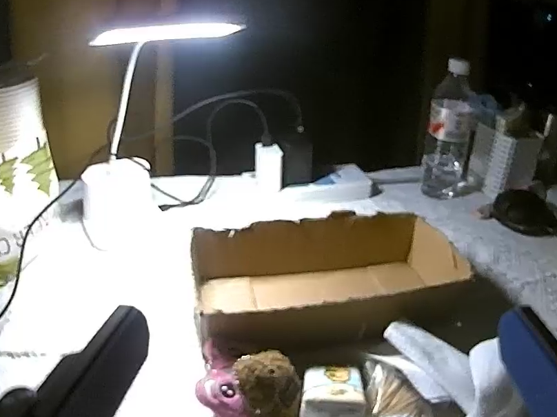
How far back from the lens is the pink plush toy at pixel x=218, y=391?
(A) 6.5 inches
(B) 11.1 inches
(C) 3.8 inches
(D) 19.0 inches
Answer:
B
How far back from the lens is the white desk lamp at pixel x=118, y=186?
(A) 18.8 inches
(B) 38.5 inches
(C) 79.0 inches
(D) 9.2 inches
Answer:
A
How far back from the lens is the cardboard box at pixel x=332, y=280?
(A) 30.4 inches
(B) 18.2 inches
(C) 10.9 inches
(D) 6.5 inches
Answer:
B
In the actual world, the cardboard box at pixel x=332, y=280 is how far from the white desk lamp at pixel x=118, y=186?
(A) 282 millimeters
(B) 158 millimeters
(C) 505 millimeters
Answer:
A
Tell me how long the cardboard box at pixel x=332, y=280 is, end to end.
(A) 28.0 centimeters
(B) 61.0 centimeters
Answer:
A
